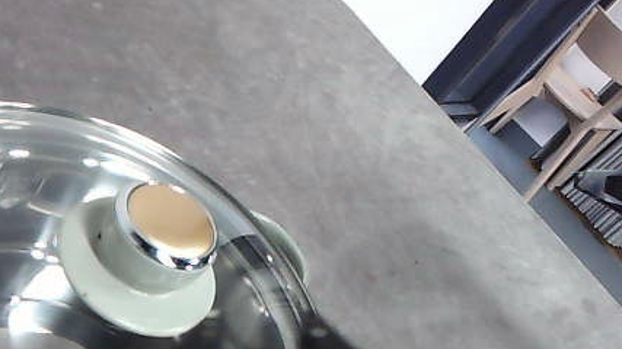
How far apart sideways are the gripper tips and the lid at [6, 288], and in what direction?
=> 0.12 meters to the left
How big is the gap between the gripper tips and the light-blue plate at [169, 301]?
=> not found
